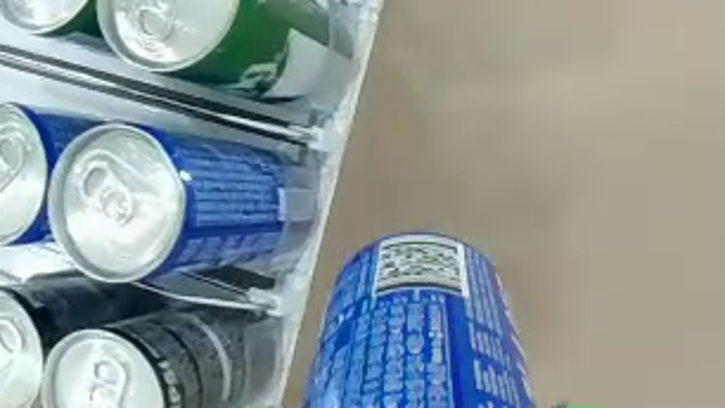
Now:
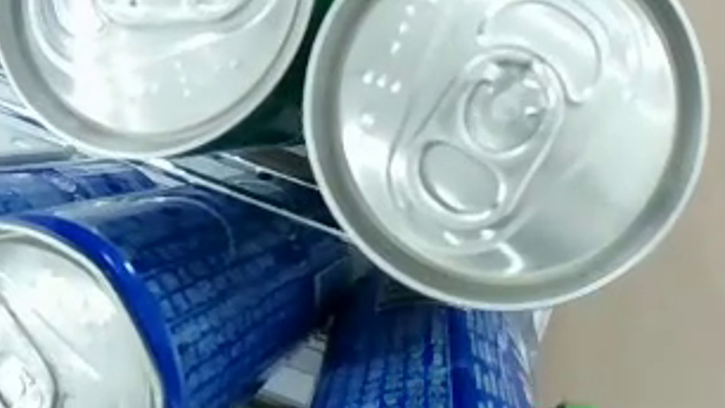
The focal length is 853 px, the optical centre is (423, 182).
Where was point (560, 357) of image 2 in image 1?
[345, 207]
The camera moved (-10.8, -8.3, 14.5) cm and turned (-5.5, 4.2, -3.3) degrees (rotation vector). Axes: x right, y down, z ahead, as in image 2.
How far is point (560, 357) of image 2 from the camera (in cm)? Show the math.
Same point in image 1: (345, 207)
Lens distortion: small
With the camera's turn undone = (345, 207) rotated by (5.5, -4.2, 3.3) degrees = (282, 118)
Parallax in x = 282 - 560 = -278 px
Pixels from centre = 282 - 423 = -141 px
Depth = (focal length * move right - pixels from centre * move ahead) / parallax = (853 * (-10.8) - (-141) * 14.5) / (-278) = (-9212.4 - (-2044.5)) / (-278) = -7167.9 / (-278) = 25.8 cm
